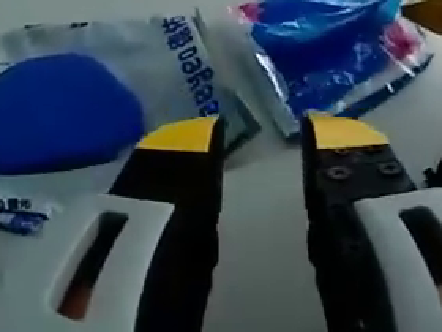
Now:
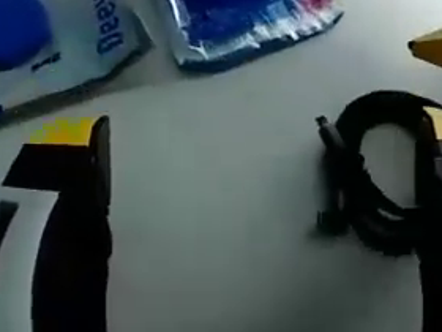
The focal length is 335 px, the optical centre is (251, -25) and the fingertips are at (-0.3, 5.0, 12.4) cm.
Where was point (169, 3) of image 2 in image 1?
[269, 80]
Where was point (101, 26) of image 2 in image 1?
[201, 109]
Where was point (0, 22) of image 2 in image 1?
[88, 113]
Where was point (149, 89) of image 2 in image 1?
[257, 165]
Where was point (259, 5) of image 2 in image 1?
[353, 62]
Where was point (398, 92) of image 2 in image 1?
out of view
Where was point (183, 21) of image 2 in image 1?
[285, 94]
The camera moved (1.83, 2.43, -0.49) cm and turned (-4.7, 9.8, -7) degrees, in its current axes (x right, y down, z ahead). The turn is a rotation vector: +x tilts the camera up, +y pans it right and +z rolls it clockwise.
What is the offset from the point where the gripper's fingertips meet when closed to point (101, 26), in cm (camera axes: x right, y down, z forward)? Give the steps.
Same point in image 1: (201, 109)
Lens distortion: too large to triangulate
Depth ≈ 16.4 cm
Right of the camera ≈ -8.0 cm
Down from the camera ≈ 2.7 cm
From the fingertips = (right, down, depth) - fingertips = (-8.0, 2.7, 16.4) - (-0.3, 5.0, 12.4) = (-7.7, -2.3, 4.0) cm
Between the fingers? no
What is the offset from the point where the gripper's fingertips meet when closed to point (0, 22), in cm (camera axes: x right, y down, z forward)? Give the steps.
Same point in image 1: (88, 113)
Lens distortion: too large to triangulate
Depth ≈ 14.4 cm
Right of the camera ≈ -13.8 cm
Down from the camera ≈ 2.6 cm
From the fingertips = (right, down, depth) - fingertips = (-13.8, 2.6, 14.4) - (-0.3, 5.0, 12.4) = (-13.5, -2.4, 2.0) cm
Between the fingers? no
